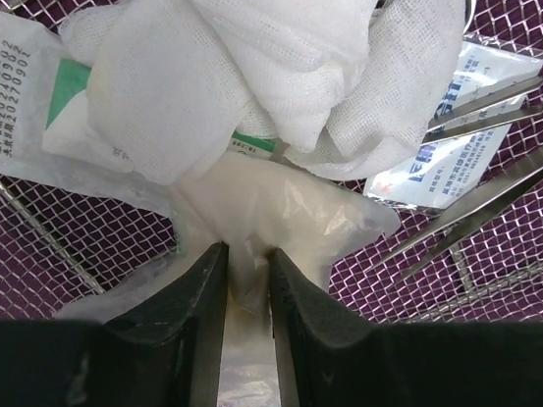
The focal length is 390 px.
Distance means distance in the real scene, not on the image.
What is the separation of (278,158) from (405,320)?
0.392ft

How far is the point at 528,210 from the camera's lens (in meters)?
0.175

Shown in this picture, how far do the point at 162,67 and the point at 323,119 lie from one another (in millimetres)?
52

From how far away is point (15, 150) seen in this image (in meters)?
0.139

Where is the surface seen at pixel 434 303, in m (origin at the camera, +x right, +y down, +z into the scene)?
(0.082, 0.050, 0.197)

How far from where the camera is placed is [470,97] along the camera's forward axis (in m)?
0.145

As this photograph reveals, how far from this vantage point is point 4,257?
0.164 meters

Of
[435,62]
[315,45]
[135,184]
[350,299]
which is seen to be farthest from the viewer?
[350,299]

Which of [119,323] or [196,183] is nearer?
[119,323]

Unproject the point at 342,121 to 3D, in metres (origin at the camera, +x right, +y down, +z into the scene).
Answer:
(0.023, -0.027, 0.128)

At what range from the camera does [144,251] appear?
0.556ft

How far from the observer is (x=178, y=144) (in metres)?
0.117

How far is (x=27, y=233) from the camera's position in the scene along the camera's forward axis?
0.161m

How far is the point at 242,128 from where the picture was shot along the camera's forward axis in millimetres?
132

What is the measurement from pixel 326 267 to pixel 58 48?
4.98 inches

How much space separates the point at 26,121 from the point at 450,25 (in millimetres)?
148

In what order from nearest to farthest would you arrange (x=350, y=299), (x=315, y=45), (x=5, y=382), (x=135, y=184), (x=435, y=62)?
(x=5, y=382) < (x=315, y=45) < (x=435, y=62) < (x=135, y=184) < (x=350, y=299)

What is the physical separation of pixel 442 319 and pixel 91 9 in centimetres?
20.5

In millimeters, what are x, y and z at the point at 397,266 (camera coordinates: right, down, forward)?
(59, 29, 183)

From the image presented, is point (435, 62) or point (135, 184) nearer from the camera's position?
point (435, 62)

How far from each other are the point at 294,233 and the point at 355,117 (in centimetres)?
4.6

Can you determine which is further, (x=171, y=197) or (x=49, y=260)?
(x=49, y=260)

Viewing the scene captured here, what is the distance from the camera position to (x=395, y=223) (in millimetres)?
156
